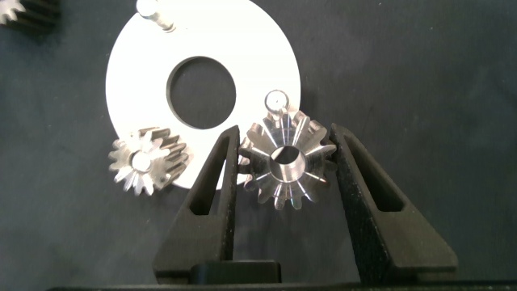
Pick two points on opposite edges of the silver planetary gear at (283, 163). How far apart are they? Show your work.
Actual span ≈ 4.1 cm
Edges: (262, 202), (309, 117)
Span in the image = √((309 - 262)² + (202 - 117)²) = 97 px
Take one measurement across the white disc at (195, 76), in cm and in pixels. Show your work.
Actual span ≈ 13.5 cm
Edges: (118, 133), (273, 20)
Span in the image = √((273 - 118)² + (133 - 20)²) = 192 px
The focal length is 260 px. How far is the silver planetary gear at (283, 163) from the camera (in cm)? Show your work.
Distance from the camera = focal length × actual span / span in the image = 260 × 4.1 / 97 = 11.0 cm
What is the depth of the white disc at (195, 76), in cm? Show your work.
Distance from the camera = focal length × actual span / span in the image = 260 × 13.5 / 192 = 18.3 cm
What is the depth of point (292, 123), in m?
0.107
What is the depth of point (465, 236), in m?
0.190
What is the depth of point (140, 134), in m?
0.164
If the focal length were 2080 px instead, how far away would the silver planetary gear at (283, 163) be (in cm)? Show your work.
Distance from the camera = focal length × actual span / span in the image = 2080 × 4.1 / 97 = 87.9 cm
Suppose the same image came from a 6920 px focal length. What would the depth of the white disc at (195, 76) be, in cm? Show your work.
Distance from the camera = focal length × actual span / span in the image = 6920 × 13.5 / 192 = 486.6 cm
